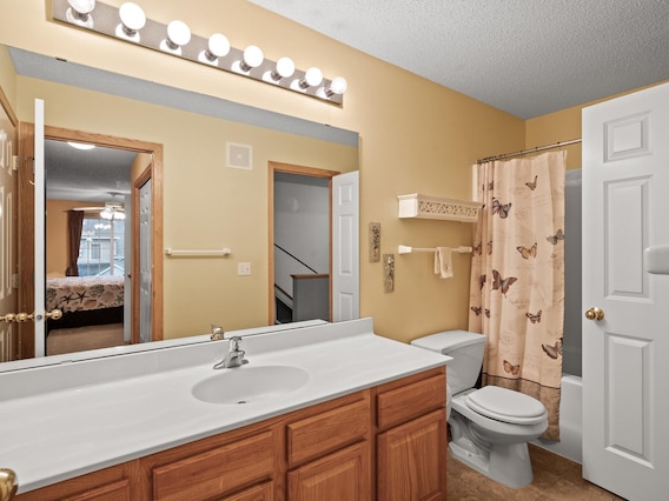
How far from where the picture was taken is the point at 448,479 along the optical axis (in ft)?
6.56

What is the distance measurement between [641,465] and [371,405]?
1.42 meters

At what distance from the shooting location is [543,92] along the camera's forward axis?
8.37ft

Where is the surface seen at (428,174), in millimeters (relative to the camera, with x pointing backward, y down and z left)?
(-2447, -502, -619)

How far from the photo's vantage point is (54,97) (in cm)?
129

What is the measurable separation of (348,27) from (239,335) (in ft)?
5.24

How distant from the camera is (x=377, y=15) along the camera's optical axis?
177 cm

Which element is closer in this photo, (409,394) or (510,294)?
(409,394)

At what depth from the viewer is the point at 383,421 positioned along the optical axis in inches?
55.8

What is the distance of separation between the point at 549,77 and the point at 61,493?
9.76 ft

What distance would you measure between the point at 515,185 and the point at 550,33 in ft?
2.92

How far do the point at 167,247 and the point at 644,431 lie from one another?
2313mm

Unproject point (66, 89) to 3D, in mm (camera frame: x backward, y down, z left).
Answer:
(-1308, -572, 953)

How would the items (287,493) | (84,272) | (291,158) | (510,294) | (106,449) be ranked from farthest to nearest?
1. (510,294)
2. (291,158)
3. (84,272)
4. (287,493)
5. (106,449)

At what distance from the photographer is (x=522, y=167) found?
2.44m

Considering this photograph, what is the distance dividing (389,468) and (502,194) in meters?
1.90

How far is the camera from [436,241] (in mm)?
2501

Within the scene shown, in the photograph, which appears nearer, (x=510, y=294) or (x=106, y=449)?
(x=106, y=449)

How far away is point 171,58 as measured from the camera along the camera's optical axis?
151 cm

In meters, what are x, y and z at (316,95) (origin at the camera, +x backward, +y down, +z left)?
(-1.88, -0.79, 0.09)

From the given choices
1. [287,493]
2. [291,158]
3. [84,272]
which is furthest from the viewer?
[291,158]

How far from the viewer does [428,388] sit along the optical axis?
157 centimetres

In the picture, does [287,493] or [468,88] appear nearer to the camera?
[287,493]
